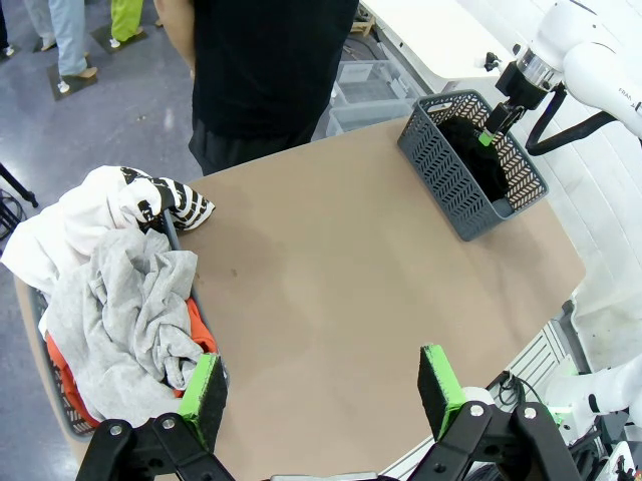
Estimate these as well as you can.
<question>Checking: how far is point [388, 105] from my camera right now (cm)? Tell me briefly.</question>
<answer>Point [388, 105] appears at a camera distance of 198 cm.</answer>
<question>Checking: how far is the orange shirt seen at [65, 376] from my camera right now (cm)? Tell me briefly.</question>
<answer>The orange shirt seen at [65, 376] appears at a camera distance of 34 cm.</answer>
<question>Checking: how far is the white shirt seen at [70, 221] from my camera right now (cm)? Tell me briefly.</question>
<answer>The white shirt seen at [70, 221] appears at a camera distance of 41 cm.</answer>
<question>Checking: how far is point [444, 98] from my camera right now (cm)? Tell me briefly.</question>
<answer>Point [444, 98] appears at a camera distance of 73 cm.</answer>
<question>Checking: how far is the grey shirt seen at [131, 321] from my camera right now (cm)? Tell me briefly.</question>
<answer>The grey shirt seen at [131, 321] appears at a camera distance of 35 cm.</answer>
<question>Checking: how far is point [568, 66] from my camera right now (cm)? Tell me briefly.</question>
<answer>Point [568, 66] appears at a camera distance of 41 cm.</answer>
